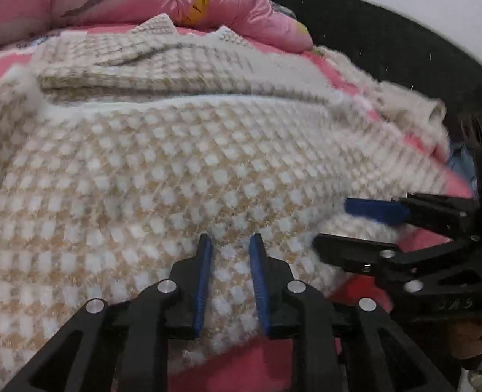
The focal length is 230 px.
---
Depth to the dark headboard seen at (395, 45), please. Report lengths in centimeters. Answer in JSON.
{"answer_cm": 60.7}
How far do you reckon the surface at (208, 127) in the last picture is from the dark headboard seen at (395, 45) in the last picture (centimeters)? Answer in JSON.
{"answer_cm": 94.3}
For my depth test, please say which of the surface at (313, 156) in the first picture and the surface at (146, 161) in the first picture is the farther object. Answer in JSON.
{"answer": "surface at (313, 156) in the first picture"}
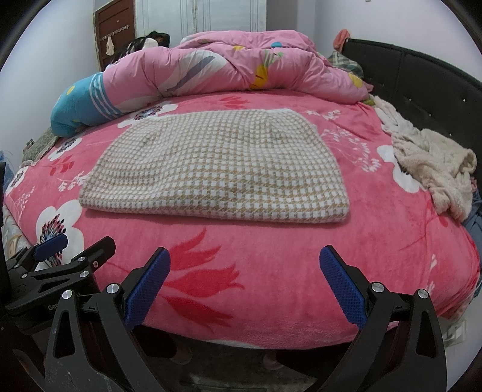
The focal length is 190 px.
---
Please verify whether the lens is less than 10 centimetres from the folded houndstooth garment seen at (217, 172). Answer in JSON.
{"answer": false}
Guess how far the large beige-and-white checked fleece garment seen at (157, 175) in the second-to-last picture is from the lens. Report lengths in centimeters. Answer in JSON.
{"answer_cm": 10.9}
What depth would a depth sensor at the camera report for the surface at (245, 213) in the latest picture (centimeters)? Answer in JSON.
{"answer_cm": 24.0}
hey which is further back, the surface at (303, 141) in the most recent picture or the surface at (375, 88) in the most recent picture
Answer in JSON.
{"answer": "surface at (375, 88) in the most recent picture"}
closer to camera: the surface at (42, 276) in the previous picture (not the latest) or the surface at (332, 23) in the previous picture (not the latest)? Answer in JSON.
{"answer": "surface at (42, 276) in the previous picture (not the latest)"}
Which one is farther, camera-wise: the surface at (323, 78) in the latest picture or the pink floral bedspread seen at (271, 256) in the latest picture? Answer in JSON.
{"answer": "surface at (323, 78) in the latest picture"}
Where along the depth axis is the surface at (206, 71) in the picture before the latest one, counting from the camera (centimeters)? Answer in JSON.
{"answer_cm": 17.4}
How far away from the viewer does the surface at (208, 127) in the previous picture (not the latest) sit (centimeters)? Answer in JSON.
{"answer_cm": 13.5}
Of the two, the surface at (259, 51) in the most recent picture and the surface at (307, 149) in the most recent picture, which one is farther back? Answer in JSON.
{"answer": "surface at (259, 51) in the most recent picture"}
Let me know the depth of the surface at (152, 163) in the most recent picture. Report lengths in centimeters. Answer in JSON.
{"answer_cm": 28.8}
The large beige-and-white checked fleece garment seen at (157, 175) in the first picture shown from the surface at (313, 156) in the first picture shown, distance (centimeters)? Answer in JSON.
{"answer_cm": 10.7}
